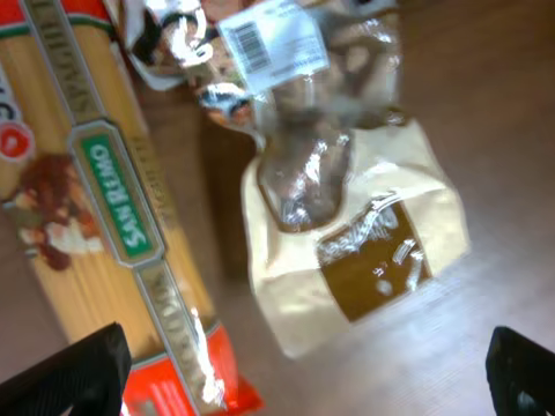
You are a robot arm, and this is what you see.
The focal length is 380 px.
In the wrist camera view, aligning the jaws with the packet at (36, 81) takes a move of 13.6 cm to the left and 5.1 cm up.
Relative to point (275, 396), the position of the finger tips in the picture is higher.
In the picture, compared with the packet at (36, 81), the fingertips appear lower.
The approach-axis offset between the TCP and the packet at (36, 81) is 12.1 cm.
